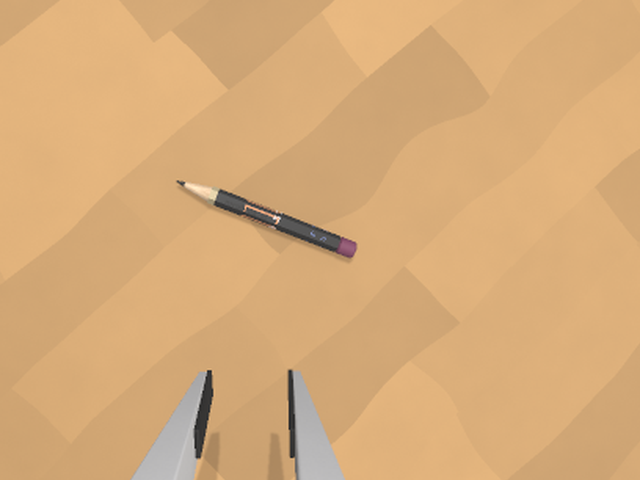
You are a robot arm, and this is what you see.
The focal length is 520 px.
* **the surface at (598,320) z-depth:** 0.304 meters
* **the surface at (450,229) z-depth:** 0.287 meters
* **the surface at (129,50) z-depth:** 0.254 meters
